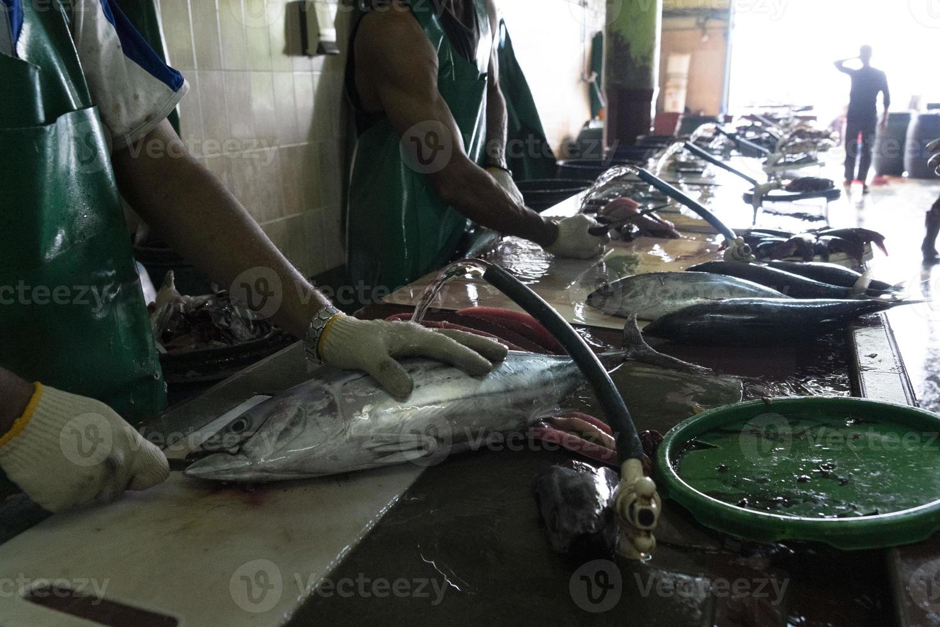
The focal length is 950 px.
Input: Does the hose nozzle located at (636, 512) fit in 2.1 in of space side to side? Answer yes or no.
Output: Yes.
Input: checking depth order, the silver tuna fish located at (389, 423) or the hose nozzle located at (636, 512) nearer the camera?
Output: The hose nozzle is in front.
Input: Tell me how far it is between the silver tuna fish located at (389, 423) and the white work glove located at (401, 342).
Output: 4.4 in or so.
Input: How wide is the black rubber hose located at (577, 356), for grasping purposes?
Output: Around 0.8 in across.
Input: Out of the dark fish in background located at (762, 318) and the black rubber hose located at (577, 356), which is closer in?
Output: Closer: the black rubber hose
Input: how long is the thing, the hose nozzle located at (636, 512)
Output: It measures roughly 3.4 in.
